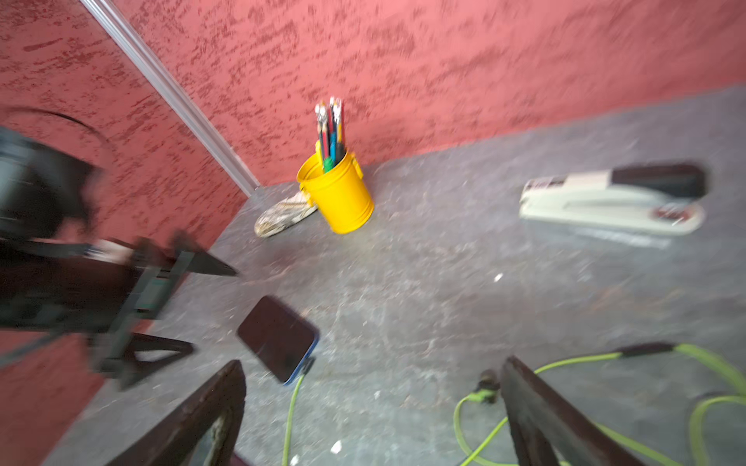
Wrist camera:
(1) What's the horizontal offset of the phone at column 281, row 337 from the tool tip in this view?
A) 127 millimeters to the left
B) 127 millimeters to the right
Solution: A
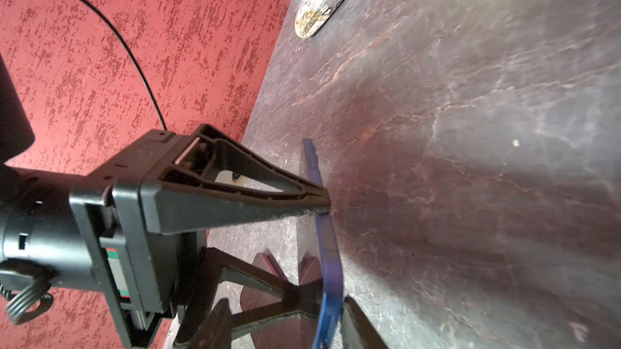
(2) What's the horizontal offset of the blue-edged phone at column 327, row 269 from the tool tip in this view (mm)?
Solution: 17 millimeters to the right
